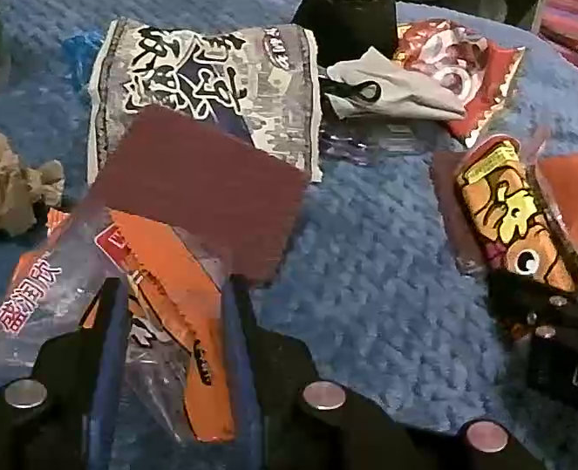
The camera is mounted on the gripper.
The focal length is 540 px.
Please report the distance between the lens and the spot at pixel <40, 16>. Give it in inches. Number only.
14.3
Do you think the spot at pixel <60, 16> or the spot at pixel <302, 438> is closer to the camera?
spot at pixel <302, 438>
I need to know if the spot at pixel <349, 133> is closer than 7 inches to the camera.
No.
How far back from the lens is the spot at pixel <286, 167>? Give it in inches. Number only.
9.5
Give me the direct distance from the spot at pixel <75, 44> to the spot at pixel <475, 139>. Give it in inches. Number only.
10.5
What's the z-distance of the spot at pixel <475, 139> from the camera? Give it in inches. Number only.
13.3
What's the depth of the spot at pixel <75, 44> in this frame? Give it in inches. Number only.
12.0
